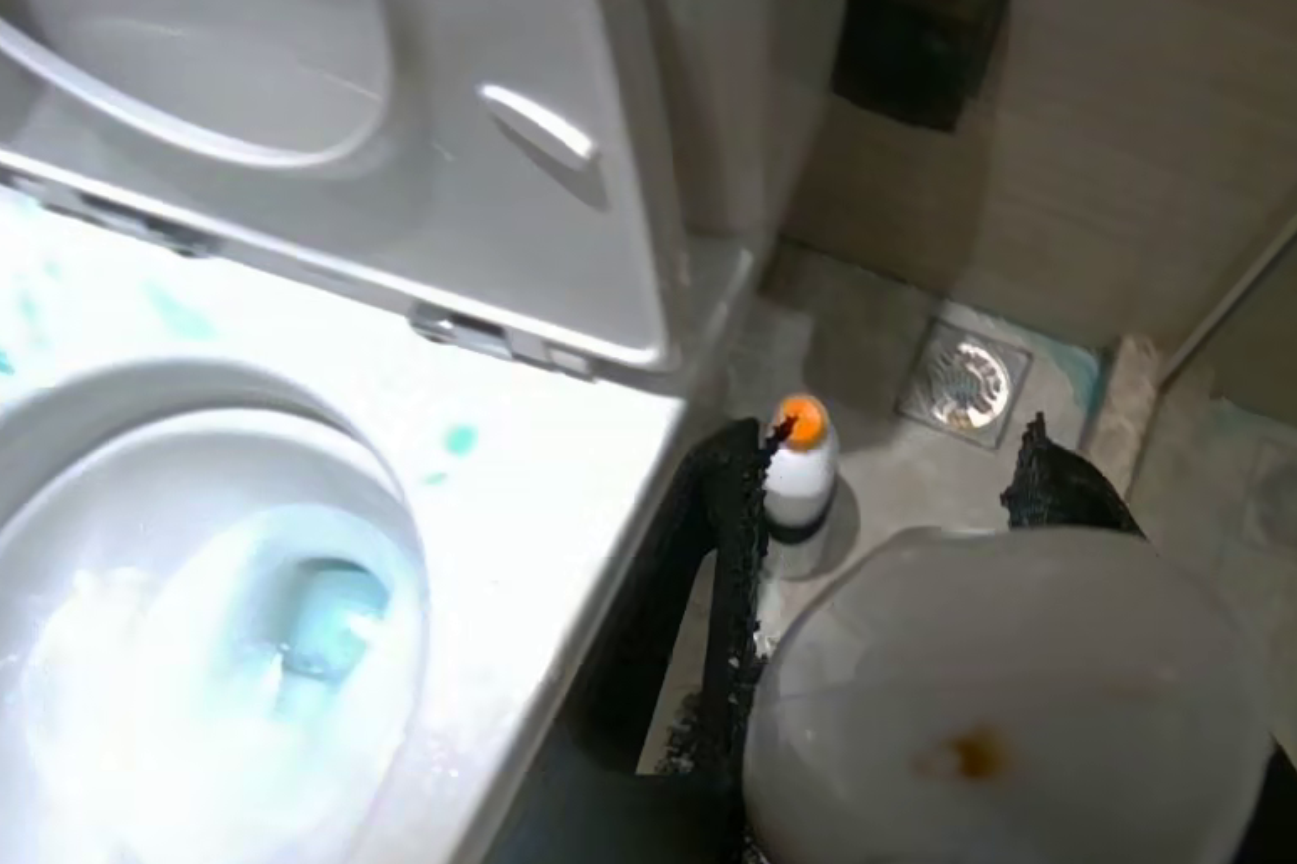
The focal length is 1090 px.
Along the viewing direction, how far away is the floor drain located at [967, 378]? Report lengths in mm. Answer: 996 mm
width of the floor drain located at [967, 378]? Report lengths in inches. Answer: 3.8 in
